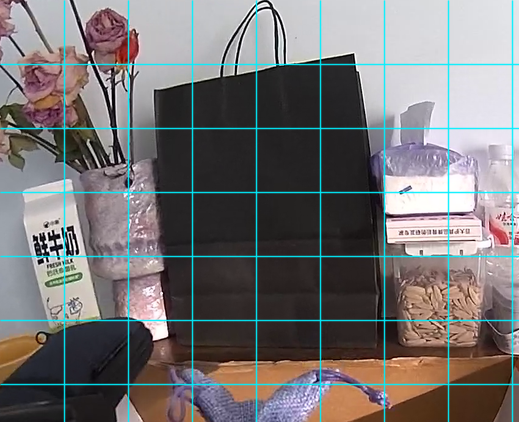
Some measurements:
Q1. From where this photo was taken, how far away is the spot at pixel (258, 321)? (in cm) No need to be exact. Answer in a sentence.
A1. Measured from the camera, the spot at pixel (258, 321) is 53 centimeters away.

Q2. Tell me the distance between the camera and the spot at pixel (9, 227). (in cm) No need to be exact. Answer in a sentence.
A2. Looking through the camera, the spot at pixel (9, 227) is about 77 centimeters away.

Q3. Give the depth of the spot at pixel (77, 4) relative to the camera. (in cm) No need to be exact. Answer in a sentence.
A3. In camera coordinates, the spot at pixel (77, 4) has a depth of 67 centimeters.

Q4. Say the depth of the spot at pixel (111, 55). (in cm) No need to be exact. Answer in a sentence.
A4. The camera's distance to the spot at pixel (111, 55) comes out to 48 centimeters.

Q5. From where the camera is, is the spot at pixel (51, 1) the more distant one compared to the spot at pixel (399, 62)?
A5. yes

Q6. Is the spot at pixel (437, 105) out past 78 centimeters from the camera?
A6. no

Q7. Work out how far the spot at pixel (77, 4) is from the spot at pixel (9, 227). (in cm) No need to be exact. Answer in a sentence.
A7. The distance from the spot at pixel (77, 4) to the spot at pixel (9, 227) is 43 centimeters.

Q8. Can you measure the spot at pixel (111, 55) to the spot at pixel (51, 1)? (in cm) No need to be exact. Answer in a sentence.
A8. The real-world distance between the spot at pixel (111, 55) and the spot at pixel (51, 1) is approximately 34 centimeters.

